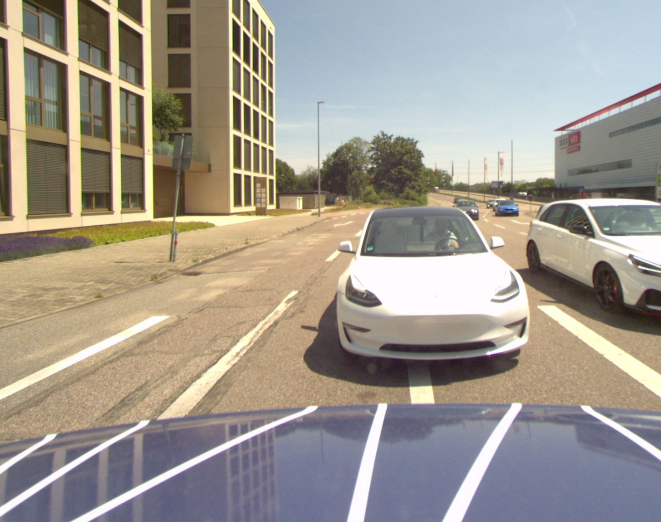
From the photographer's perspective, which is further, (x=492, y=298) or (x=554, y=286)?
(x=554, y=286)

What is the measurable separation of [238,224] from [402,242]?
21482 millimetres

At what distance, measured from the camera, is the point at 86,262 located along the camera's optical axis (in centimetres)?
1232

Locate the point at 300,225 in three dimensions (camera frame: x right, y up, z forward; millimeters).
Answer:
(-1723, 2346, 25766)

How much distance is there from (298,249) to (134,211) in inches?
533

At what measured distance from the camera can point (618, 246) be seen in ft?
16.1

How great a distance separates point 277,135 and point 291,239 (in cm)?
3388

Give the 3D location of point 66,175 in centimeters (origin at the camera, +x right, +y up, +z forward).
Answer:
(-1132, 389, 1870)

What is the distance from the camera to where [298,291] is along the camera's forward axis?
790 centimetres

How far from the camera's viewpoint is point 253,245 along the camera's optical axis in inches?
640

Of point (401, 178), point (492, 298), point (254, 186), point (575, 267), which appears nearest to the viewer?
point (492, 298)

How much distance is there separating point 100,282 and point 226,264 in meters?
3.23

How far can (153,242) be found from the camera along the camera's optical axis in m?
17.1

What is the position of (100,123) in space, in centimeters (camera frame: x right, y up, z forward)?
(-1327, 827, 2456)

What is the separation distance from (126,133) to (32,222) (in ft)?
30.3

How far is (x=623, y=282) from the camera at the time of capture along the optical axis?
440 centimetres

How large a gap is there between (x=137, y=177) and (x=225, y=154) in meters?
13.3

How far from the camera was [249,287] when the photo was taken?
8.73 metres

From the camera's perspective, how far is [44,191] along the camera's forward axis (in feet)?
58.3

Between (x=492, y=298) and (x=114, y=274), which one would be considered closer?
(x=492, y=298)

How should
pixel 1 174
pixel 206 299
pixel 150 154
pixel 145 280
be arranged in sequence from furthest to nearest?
pixel 150 154 → pixel 1 174 → pixel 145 280 → pixel 206 299

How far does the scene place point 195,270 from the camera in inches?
442

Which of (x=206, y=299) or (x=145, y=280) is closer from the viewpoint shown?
(x=206, y=299)
